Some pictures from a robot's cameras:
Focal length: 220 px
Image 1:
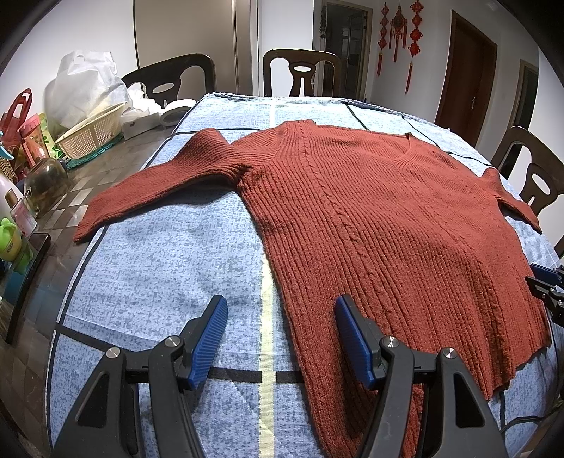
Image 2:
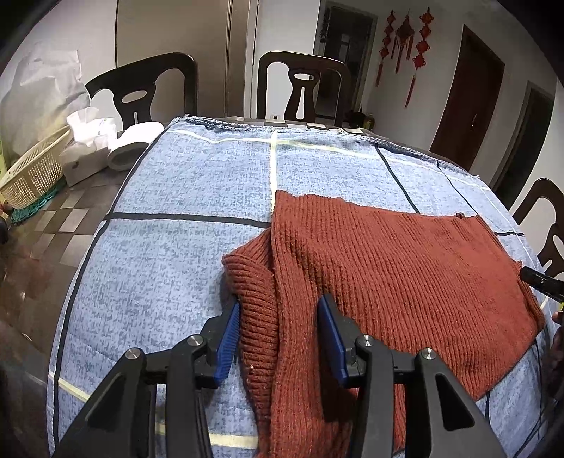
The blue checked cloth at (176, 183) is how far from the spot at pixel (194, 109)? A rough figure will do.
18 inches
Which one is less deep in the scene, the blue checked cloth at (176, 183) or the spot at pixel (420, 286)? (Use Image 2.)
The spot at pixel (420, 286)
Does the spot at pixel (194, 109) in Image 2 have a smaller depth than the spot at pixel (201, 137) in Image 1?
No
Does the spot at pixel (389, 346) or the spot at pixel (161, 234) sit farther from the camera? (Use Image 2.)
The spot at pixel (161, 234)
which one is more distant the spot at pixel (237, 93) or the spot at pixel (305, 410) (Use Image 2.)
The spot at pixel (237, 93)
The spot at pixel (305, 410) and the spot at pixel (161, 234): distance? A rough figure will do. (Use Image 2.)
6 inches
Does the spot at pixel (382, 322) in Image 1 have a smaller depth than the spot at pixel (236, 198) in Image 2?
Yes
